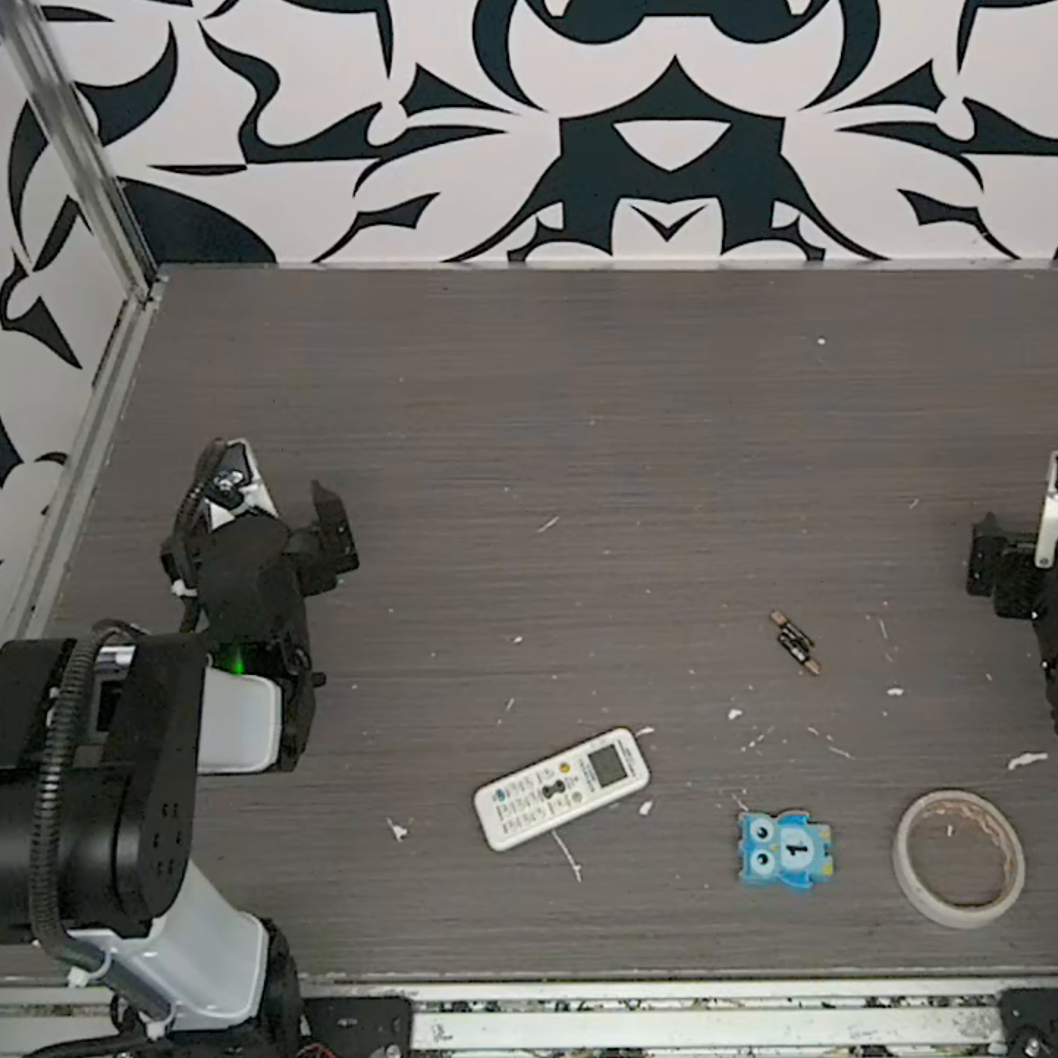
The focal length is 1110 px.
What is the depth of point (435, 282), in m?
1.223
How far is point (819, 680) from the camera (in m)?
0.930
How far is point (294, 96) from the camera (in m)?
1.102
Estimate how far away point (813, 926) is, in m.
0.816
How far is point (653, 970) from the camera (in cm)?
79.5
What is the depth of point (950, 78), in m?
1.102
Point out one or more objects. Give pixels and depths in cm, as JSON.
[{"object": "blue owl figure", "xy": [794, 847], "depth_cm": 82.8}]
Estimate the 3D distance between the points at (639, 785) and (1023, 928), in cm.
29.5
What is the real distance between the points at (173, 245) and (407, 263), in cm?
26.2
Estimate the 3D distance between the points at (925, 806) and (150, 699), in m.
0.589
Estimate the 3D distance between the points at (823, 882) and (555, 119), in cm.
74.1
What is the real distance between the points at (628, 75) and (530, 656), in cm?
55.8
